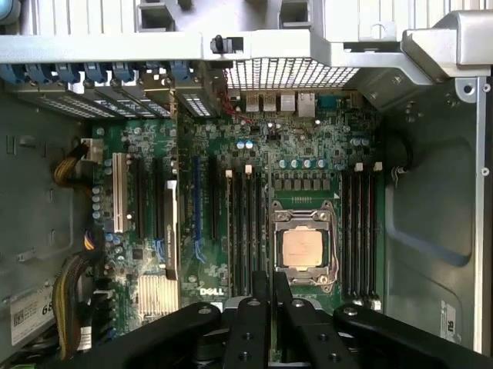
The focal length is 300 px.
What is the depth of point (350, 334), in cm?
9.6
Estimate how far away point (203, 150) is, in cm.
33.4
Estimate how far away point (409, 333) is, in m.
0.09
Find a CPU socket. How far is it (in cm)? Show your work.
Location: (305, 234)
Edge pixels: (304, 210), (306, 284)
Apparent size = sqrt((306 - 304)^2 + (284 - 210)^2) = 74 px
Real size ≈ 8.2 cm
Distance = focal length * real size / apparent size = 300 * 8.2 / 74 = 33.2 cm
